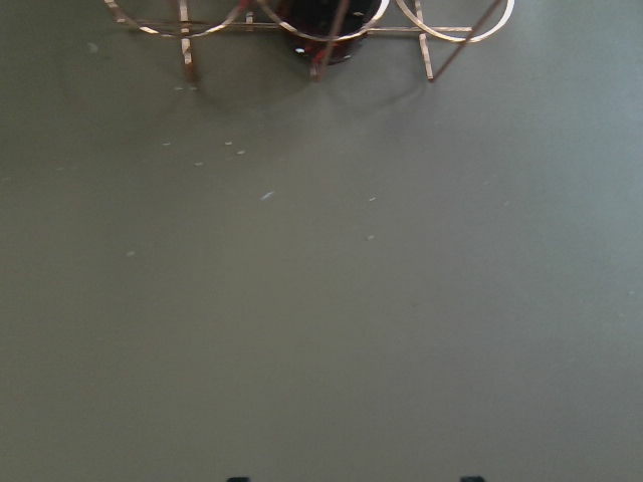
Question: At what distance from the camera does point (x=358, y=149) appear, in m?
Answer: approx. 0.34 meters

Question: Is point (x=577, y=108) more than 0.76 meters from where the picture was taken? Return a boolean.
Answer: false

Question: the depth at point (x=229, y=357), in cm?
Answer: approx. 30 centimeters

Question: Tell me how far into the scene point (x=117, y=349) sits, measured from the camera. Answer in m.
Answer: approx. 0.29 meters

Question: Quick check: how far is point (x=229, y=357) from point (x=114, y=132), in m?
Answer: approx. 0.17 meters

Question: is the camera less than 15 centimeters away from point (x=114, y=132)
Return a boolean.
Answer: false

